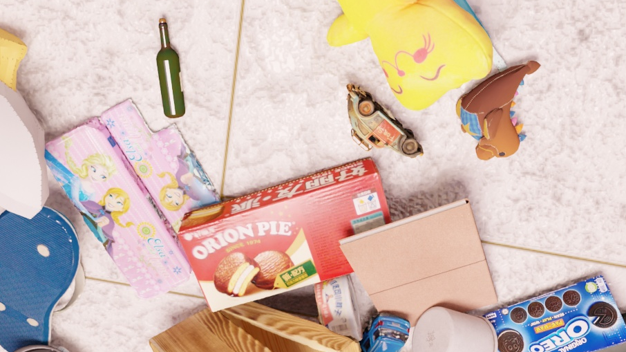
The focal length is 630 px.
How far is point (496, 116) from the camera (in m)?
0.639
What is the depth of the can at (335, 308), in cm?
77.7
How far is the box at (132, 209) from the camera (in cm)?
76.3
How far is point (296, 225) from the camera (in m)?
0.710
